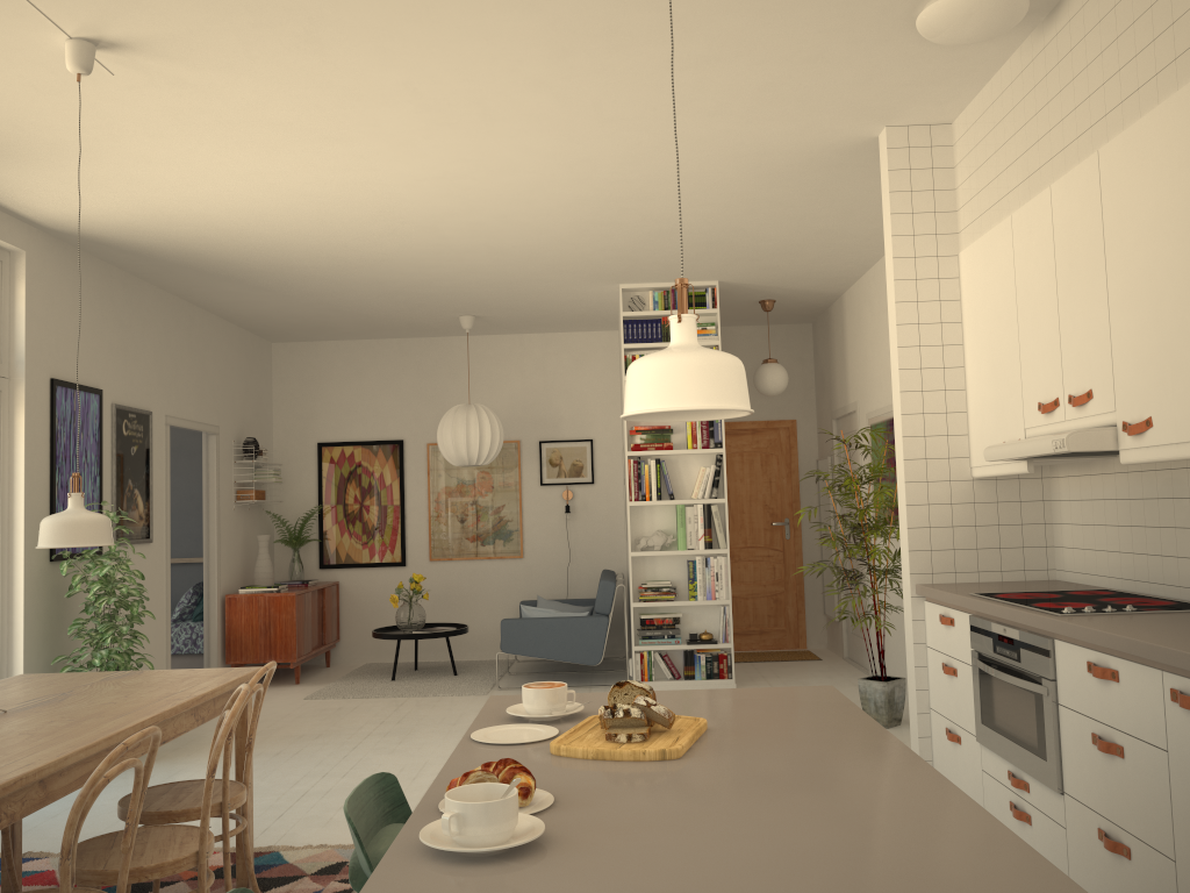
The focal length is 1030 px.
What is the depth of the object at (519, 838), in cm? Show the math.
Edge pixels: (419, 838), (544, 829)
Physical size ≈ 16.1 cm
Apparent size = √((544 - 419)² + (838 - 829)²) = 125 px
Depth = focal length × physical size / apparent size = 1030 × 16.1 / 125 = 132.7 cm
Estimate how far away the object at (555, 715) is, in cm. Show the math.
Edge pixels: (506, 713), (583, 710)
Physical size ≈ 15.7 cm
Apparent size = √((583 - 506)² + (713 - 710)²) = 77 px
Depth = focal length × physical size / apparent size = 1030 × 15.7 / 77 = 210.0 cm
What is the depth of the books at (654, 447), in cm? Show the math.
Edge pixels: (630, 447), (673, 446)
Physical size ≈ 30.7 cm
Apparent size = √((673 - 630)² + (447 - 446)²) = 43 px
Depth = focal length × physical size / apparent size = 1030 × 30.7 / 43 = 735.4 cm
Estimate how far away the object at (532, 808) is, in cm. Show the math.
Edge pixels: (439, 811), (554, 799)
Physical size ≈ 16.8 cm
Apparent size = √((554 - 439)² + (811 - 799)²) = 116 px
Depth = focal length × physical size / apparent size = 1030 × 16.8 / 116 = 149.2 cm
